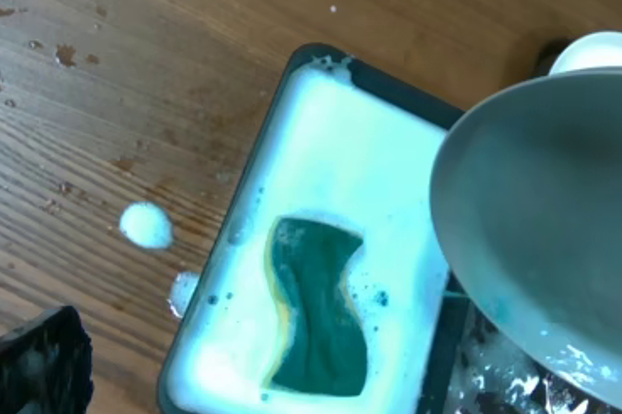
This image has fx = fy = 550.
Prompt: If the goal is to move the gripper away from the foamy basin at (313, 59), is the correct sideways direction left or right?
Response: Right.

Prompt: Toward the green sponge in the image: is the foamy basin at (313, 59) moved up or down?
Response: Down.

Prompt: Is the green sponge placed to the right of the hand? (yes/no)
Response: No.

